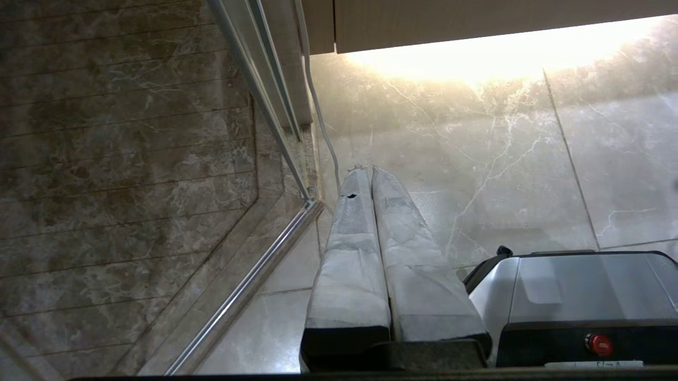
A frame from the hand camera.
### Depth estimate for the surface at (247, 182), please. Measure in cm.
Around 76.0cm

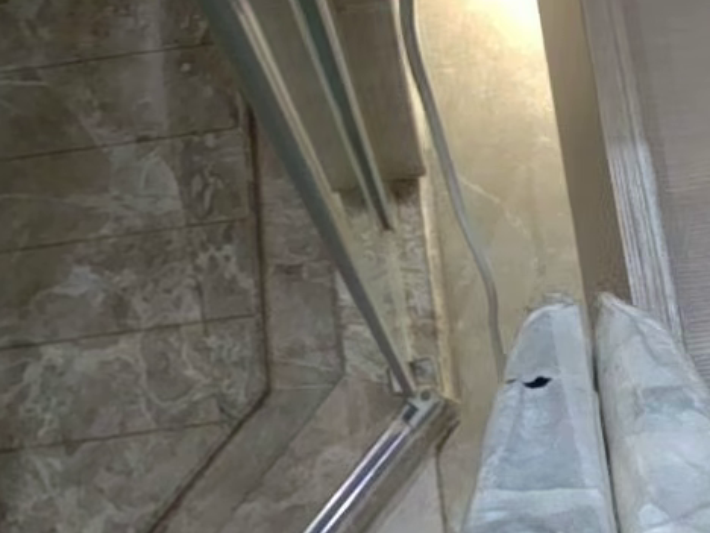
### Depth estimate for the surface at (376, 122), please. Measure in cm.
Around 69.2cm

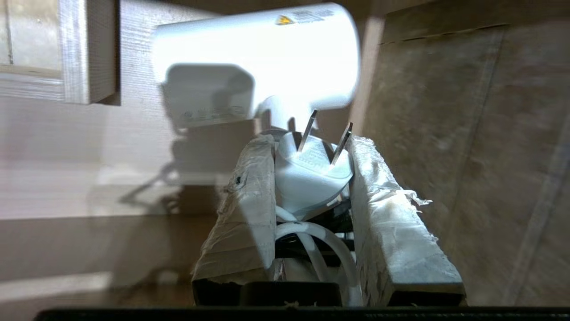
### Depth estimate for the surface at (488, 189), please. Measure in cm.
Around 29.8cm

